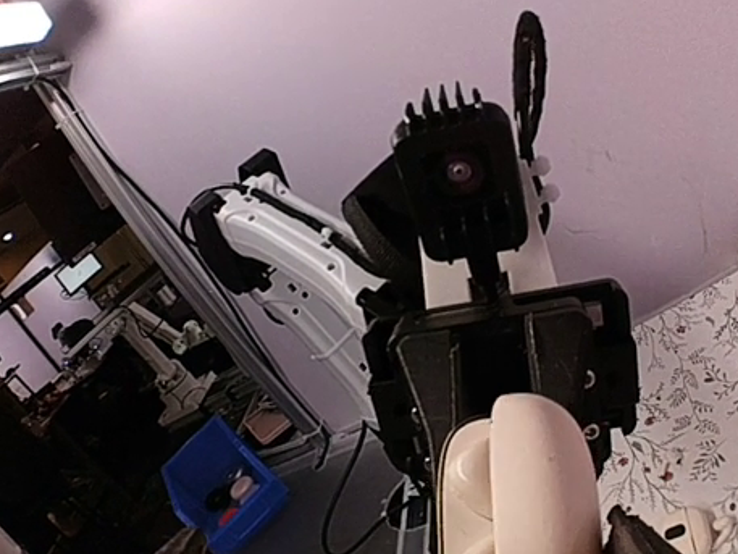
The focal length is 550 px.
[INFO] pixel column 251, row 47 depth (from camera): 64.6 centimetres
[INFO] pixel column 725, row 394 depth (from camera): 47.8 centimetres
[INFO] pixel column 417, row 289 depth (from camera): 28.4 centimetres
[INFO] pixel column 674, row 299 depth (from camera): 71.1 centimetres
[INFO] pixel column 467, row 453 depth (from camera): 10.8 centimetres
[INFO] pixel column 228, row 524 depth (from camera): 74.8 centimetres
